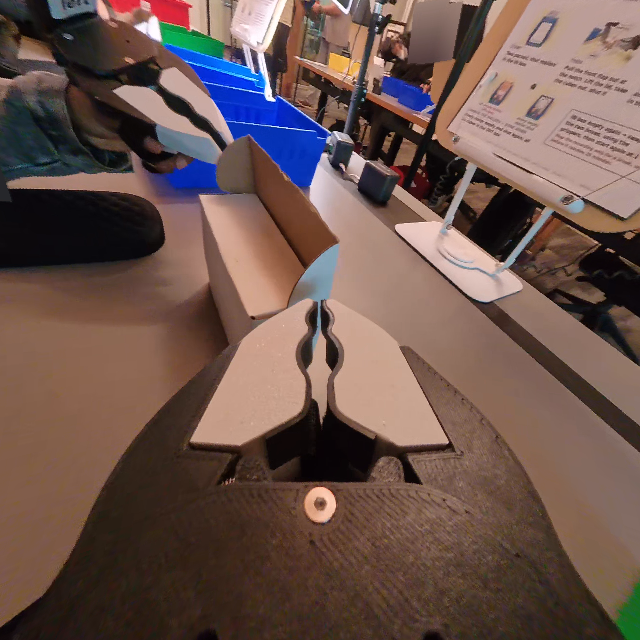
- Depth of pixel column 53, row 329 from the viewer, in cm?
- 23.0 centimetres
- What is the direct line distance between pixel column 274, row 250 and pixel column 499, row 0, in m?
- 5.486 metres
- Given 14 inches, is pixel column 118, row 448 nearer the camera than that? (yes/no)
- yes
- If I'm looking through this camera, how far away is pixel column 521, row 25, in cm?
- 36.9 centimetres
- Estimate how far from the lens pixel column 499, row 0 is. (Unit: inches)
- 131.0 inches
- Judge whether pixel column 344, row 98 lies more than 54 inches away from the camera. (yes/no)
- yes
